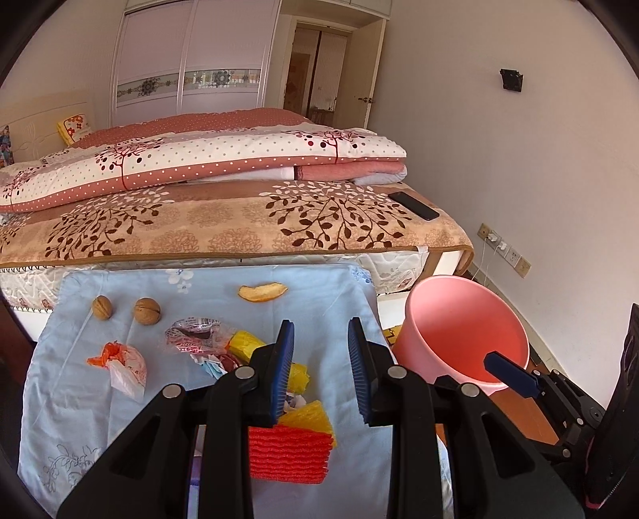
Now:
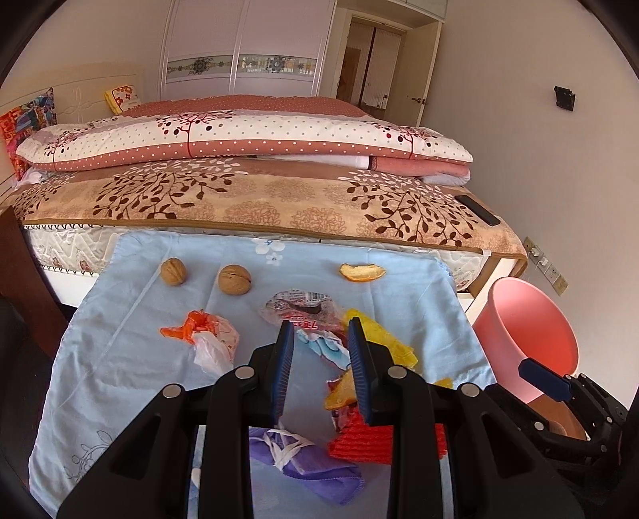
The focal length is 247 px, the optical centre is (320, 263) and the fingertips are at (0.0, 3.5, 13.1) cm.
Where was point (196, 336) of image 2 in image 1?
[108, 364]
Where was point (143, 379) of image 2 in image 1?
[84, 401]
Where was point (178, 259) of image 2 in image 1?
[105, 296]
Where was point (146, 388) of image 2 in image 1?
[86, 408]
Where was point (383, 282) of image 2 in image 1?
[288, 299]
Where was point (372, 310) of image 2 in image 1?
[270, 330]
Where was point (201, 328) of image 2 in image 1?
[113, 357]
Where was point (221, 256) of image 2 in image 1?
[139, 290]
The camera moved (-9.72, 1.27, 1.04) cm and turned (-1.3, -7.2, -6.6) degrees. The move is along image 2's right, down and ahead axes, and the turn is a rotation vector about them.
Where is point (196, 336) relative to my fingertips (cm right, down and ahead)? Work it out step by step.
Match in image 1: (108, 364)
Lens distortion: too large to triangulate
Depth ≈ 17.9 cm
Right of the camera ≈ -10.3 cm
Down from the camera ≈ 6.0 cm
From the fingertips = (right, down, depth) - fingertips = (-10.3, 6.0, 17.9) - (0.0, 3.5, 13.1) = (-10.3, 2.5, 4.8) cm
Would closing now pinch that exact spot? no
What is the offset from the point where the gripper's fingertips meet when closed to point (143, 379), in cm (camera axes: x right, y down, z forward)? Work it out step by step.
Match in image 1: (84, 401)
Lens distortion: too large to triangulate
Depth ≈ 17.0 cm
Right of the camera ≈ -16.9 cm
Down from the camera ≈ 11.0 cm
From the fingertips = (right, down, depth) - fingertips = (-16.9, 11.0, 17.0) - (0.0, 3.5, 13.1) = (-16.9, 7.5, 3.9) cm
Would closing now pinch that exact spot? no
